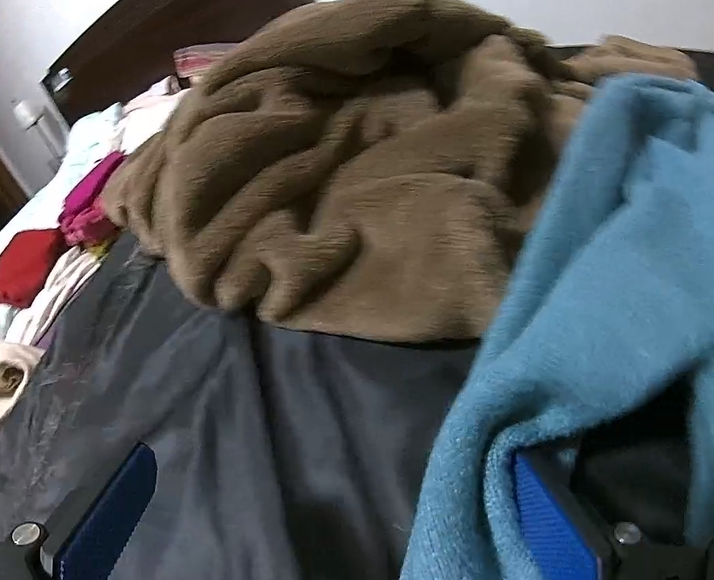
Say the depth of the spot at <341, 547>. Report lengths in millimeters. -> 119 millimeters
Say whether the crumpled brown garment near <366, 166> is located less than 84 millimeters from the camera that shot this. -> no
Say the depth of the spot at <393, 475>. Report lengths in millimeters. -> 133 millimeters
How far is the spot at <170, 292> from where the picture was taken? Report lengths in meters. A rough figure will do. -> 0.25 meters
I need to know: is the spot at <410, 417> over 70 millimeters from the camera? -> yes
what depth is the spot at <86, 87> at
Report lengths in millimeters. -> 1558 millimeters
